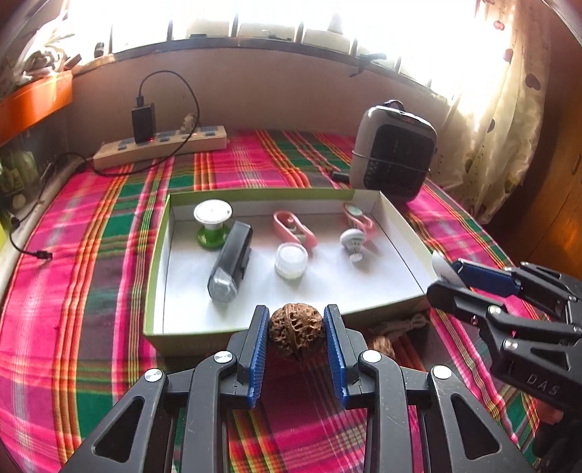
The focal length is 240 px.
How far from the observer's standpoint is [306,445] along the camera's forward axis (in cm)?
10.1

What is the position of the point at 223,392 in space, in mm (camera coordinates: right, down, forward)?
(-22, 50, 62)

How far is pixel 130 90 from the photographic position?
0.33 m

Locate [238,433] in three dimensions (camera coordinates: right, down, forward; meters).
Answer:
(-0.033, 0.117, 0.102)

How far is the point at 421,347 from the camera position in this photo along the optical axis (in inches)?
6.35

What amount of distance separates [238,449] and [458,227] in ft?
1.37

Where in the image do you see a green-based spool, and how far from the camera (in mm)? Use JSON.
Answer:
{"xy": [213, 224], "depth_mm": 189}

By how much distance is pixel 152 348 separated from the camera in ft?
0.43

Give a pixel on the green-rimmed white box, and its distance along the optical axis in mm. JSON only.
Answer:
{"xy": [182, 336], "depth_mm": 113}

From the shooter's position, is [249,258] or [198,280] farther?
[249,258]

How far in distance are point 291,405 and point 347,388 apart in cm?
8.3

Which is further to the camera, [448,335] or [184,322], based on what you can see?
[448,335]

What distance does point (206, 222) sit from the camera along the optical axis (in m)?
0.19

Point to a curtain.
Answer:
[499,118]

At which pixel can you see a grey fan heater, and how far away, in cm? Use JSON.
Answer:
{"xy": [393, 156], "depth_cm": 27.8}

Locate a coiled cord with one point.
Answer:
(406, 321)

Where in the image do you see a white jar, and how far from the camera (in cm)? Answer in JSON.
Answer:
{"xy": [291, 261], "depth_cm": 18.9}

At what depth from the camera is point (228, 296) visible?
0.16m

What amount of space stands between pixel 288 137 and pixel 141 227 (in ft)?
1.22

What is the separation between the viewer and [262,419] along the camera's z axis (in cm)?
11.2

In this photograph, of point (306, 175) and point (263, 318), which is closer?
point (263, 318)

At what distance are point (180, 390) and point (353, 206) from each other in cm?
24.0

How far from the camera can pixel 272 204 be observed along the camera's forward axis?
0.808ft
